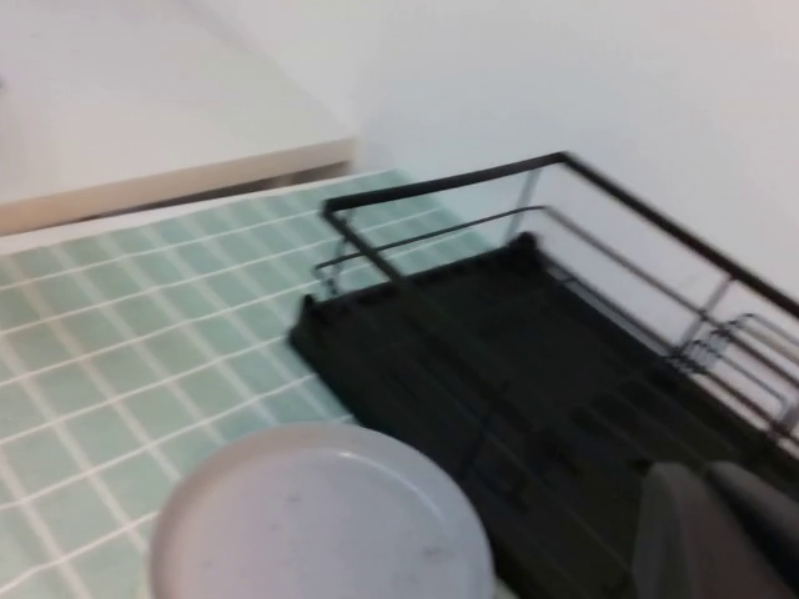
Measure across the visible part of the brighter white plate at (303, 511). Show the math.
Actual span ≈ 18.2 cm
Edge pixels: (162, 511), (473, 511)
Span in the image = 473 - 162 = 311 px
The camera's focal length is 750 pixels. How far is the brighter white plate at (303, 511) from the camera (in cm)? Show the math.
Depth = focal length * actual span / span in the image = 750 * 18.2 / 311 = 43.9 cm
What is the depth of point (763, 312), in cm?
61.6
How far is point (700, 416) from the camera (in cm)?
62.6
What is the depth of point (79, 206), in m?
0.659
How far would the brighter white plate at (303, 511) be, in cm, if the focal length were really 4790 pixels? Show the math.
Depth = focal length * actual span / span in the image = 4790 * 18.2 / 311 = 280.3 cm
